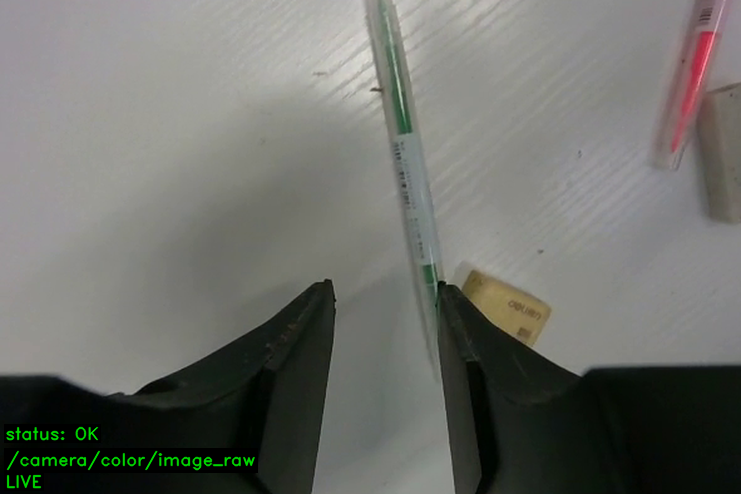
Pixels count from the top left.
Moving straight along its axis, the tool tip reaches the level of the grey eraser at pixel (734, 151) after 2.5 inches.
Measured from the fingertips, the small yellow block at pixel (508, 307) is 2.3 inches away.
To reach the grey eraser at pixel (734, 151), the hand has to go right.
